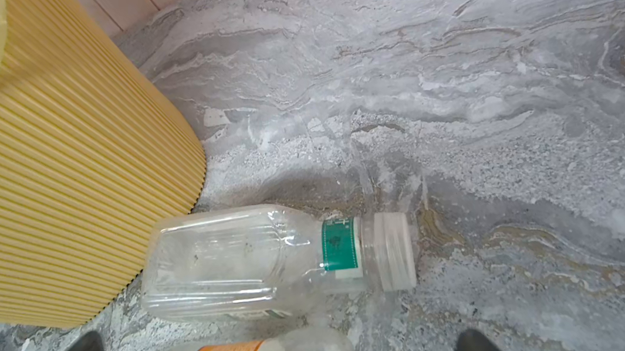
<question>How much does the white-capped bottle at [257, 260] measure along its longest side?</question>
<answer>About 16.5 cm.</answer>
